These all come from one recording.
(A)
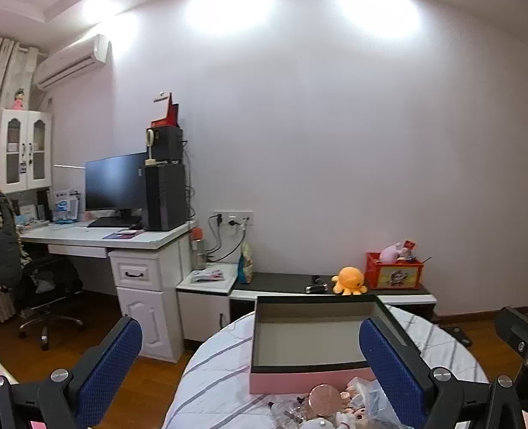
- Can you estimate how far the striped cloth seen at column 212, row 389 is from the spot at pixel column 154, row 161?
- ~1.24 m
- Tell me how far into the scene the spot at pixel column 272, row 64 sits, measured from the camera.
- ~1.49 m
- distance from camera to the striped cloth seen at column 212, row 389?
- ~0.33 m
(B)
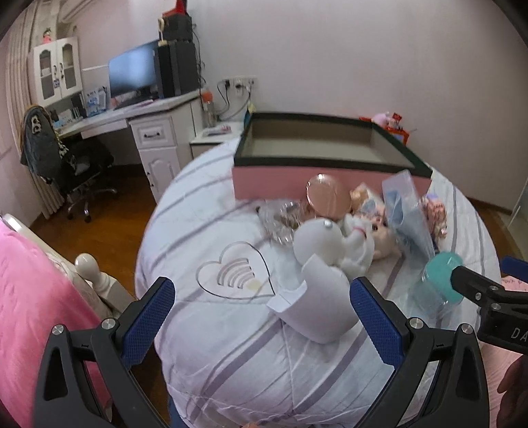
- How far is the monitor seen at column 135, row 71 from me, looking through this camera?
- ~1.08 m
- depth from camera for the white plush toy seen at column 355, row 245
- ~0.16 m
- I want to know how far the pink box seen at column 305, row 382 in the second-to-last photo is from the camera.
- ~0.33 m
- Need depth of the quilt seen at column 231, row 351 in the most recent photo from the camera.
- ~0.13 m
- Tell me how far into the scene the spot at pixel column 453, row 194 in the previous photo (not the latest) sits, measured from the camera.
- ~1.47 m
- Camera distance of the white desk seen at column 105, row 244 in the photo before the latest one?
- ~1.17 m
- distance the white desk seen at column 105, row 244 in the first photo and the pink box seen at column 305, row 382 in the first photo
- ~1.23 m
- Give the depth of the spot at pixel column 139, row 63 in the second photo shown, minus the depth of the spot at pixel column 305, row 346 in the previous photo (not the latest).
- 0.60 m
